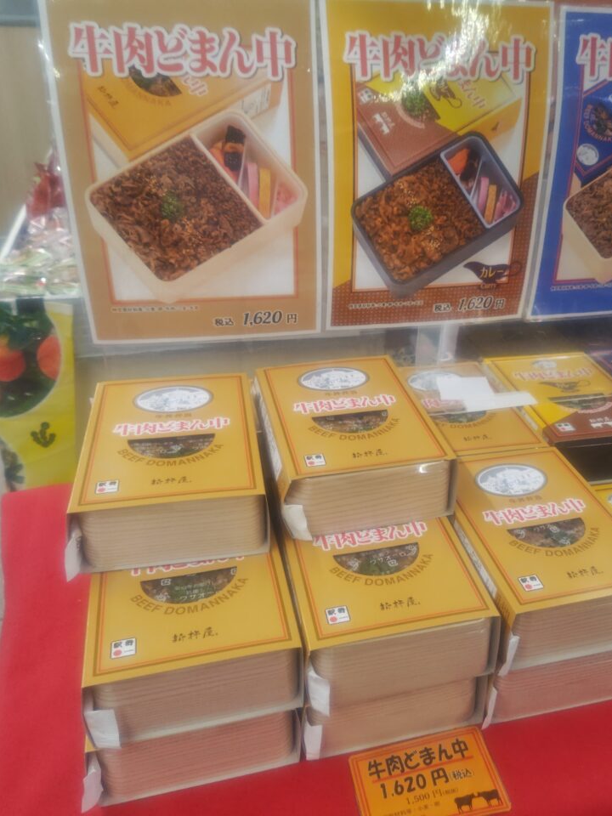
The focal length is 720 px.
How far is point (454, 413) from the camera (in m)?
0.747
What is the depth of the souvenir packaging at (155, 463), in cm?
59.9
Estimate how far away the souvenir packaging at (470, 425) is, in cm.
77.4
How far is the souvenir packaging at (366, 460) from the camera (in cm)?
64.5
